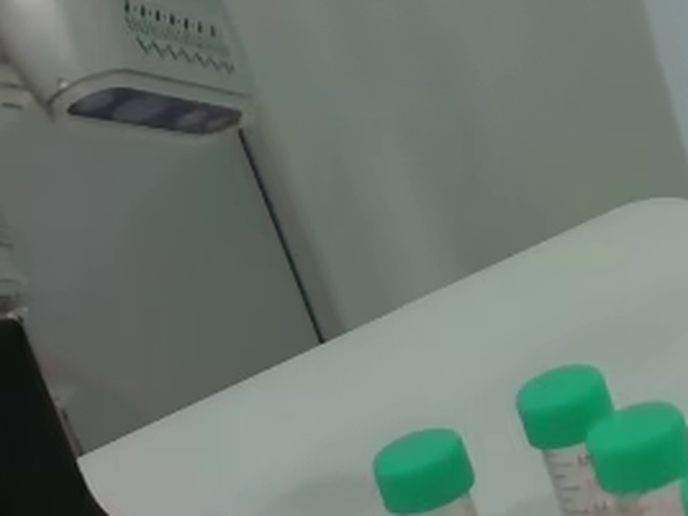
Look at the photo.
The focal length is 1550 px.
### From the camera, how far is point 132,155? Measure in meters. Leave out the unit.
1.95

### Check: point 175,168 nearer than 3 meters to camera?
Yes.

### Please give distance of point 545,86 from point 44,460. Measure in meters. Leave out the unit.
0.89

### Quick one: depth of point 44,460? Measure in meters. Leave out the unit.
0.44

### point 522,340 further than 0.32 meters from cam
Yes.

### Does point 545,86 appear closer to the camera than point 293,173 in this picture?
Yes.

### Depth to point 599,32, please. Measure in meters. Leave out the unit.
1.17

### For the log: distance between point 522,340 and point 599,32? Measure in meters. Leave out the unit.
0.50

